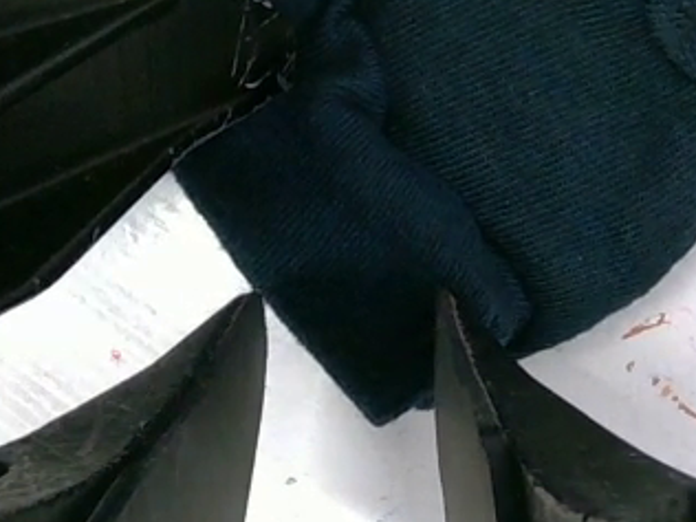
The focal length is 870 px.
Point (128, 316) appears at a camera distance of 18.2 cm.
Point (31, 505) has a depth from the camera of 6.5 cm.
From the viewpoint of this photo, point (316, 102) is 14.8 cm away.
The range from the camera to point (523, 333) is 15.7 cm.
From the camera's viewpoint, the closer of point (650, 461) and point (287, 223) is point (650, 461).
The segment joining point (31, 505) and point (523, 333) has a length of 10.8 cm.
